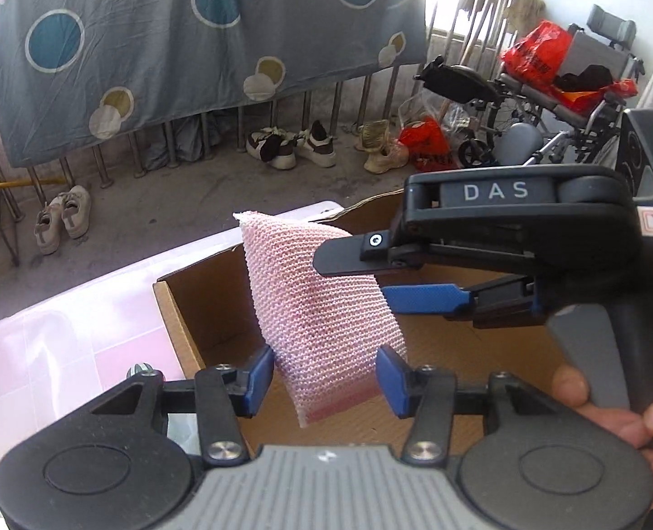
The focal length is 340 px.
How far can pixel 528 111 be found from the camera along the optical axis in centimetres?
131.7

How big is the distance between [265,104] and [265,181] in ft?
1.164

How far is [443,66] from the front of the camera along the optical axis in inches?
36.68

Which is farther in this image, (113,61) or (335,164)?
(335,164)

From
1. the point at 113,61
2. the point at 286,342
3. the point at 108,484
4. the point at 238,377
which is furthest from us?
the point at 113,61

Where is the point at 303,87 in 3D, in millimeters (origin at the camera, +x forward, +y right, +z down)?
(1239, -95, -723)

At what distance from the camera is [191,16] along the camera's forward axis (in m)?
0.834

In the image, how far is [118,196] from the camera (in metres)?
1.114

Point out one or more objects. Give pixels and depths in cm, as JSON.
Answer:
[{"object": "pink knitted sponge", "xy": [317, 308], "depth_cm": 14.3}, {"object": "cardboard box", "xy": [196, 308], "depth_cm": 26.8}]

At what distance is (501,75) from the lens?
46.12 inches

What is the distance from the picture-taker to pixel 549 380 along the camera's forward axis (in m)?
0.277

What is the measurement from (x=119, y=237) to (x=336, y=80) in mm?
1048

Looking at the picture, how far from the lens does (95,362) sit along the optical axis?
282mm

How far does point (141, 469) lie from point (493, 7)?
2131 mm

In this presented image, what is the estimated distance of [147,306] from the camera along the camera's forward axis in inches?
13.22

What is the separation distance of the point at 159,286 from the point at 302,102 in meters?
1.351

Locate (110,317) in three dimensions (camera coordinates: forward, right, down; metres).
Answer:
(0.319, -0.240, 0.057)

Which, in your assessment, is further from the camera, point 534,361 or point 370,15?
point 370,15
